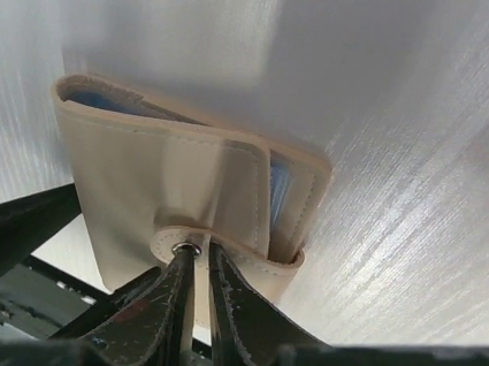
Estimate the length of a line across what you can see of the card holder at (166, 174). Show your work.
Actual size ≈ 7.9 cm
Opposite edges: (74, 172), (300, 246)
Size in pixels = √((300 − 74)² + (246 − 172)²) = 238 px
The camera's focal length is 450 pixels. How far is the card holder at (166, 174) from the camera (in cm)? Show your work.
Distance from the camera = focal length × actual size / size in pixels = 450 × 7.9 / 238 = 14.9 cm
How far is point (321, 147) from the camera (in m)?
0.120
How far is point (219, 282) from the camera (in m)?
0.109
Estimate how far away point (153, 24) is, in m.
0.114
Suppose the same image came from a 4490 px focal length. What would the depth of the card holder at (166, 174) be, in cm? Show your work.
Distance from the camera = focal length × actual size / size in pixels = 4490 × 7.9 / 238 = 149.0 cm
